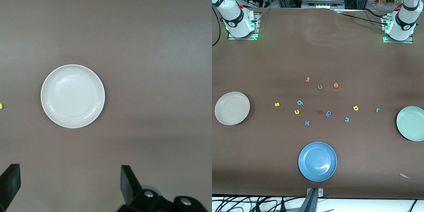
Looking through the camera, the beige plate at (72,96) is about 21.4 in away.
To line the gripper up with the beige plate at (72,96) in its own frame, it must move 1.9 in up.
